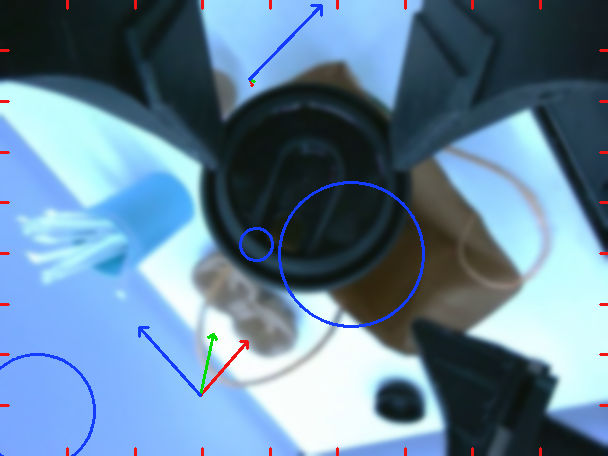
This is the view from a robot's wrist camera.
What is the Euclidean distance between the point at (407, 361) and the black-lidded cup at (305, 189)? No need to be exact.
approx. 60 cm
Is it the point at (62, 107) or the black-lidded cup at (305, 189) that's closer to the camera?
the black-lidded cup at (305, 189)
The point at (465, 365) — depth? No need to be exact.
approx. 26 cm
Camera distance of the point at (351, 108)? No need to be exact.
approx. 13 cm
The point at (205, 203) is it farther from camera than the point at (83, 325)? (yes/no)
no
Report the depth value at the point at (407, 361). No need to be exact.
approx. 66 cm
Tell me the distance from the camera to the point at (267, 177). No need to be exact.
approx. 14 cm
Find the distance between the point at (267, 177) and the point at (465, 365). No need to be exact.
approx. 21 cm
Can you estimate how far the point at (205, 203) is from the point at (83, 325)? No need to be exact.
approx. 63 cm
